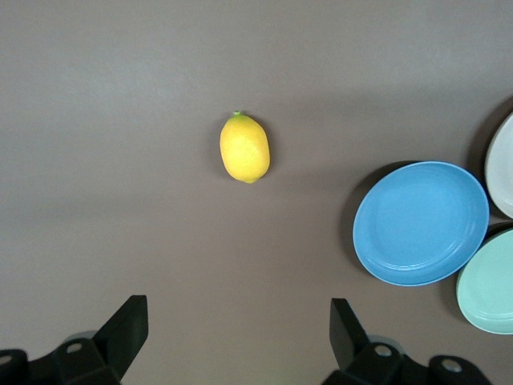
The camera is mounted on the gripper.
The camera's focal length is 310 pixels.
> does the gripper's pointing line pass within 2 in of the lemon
No.
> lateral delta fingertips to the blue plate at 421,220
10.0 in right.
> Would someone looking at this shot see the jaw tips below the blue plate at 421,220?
Yes.
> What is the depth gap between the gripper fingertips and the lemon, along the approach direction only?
Approx. 8.8 in.
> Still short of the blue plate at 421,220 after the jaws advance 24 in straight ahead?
No.
